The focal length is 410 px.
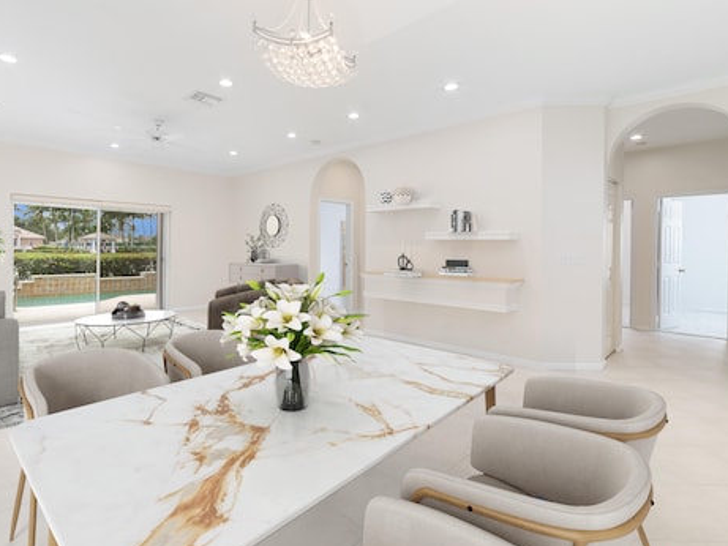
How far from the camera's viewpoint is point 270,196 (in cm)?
707

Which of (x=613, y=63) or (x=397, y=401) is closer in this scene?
(x=397, y=401)

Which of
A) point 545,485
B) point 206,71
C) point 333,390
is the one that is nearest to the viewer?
point 545,485

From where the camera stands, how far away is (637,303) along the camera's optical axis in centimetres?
669

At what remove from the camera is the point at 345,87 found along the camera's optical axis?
3754 millimetres

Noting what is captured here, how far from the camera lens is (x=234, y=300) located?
14.4ft

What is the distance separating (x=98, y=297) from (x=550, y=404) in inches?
273

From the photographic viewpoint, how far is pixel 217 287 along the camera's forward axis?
781 centimetres

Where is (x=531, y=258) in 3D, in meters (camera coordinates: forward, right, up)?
(4.40, 1.68, 0.18)

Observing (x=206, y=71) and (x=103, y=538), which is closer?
(x=103, y=538)

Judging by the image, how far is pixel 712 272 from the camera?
8.58m

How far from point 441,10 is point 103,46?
8.18 feet

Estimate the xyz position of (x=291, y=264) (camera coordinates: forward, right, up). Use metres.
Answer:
(6.65, -1.25, 0.17)

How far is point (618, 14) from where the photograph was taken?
275cm

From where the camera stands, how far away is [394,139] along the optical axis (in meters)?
5.31

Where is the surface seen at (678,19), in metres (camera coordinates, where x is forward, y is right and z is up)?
(2.85, 2.06, 1.70)

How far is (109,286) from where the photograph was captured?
655 cm

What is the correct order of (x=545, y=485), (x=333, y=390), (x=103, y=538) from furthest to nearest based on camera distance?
(x=333, y=390) > (x=545, y=485) > (x=103, y=538)

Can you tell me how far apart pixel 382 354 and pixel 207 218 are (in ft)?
21.0

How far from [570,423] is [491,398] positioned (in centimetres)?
54

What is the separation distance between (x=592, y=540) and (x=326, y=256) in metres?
6.51

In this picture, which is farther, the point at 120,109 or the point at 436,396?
the point at 120,109

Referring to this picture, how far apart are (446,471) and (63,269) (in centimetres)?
664
